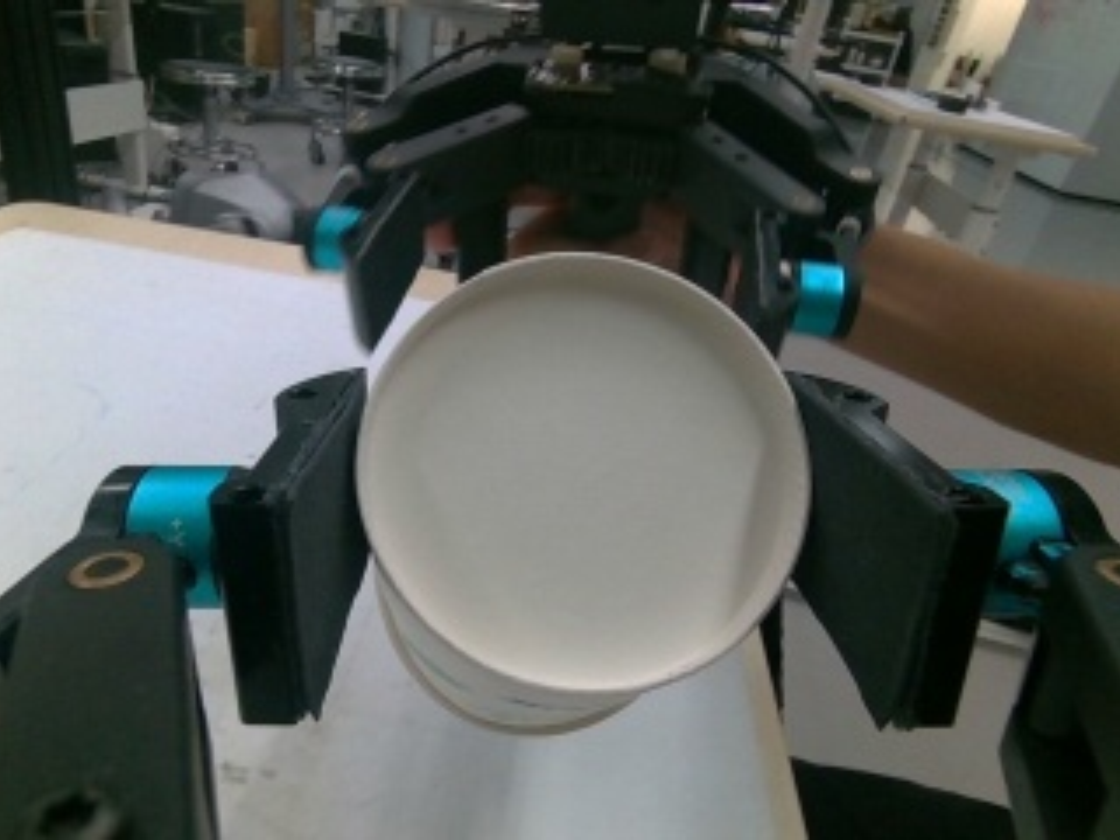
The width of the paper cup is 5.0 cm.
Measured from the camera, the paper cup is 8.7 cm away.
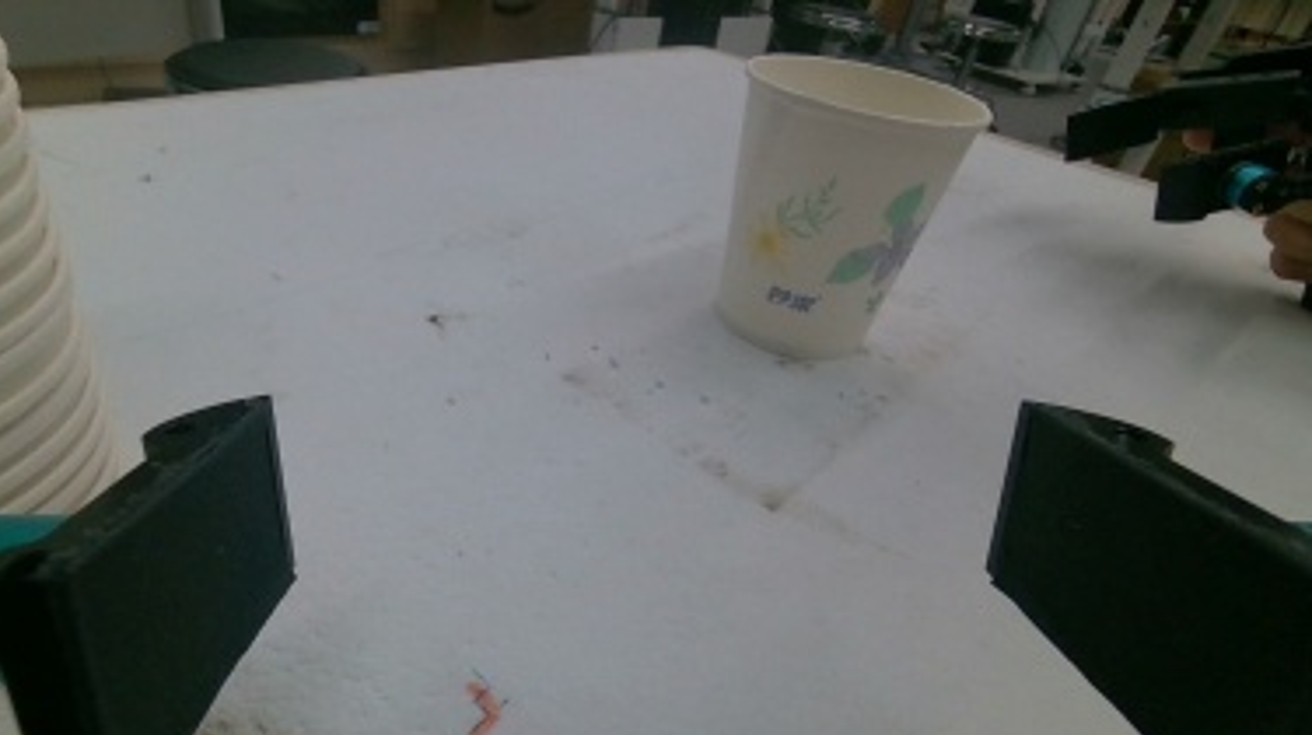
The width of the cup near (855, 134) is 5.7 cm.
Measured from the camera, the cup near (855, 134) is 20.6 cm away.
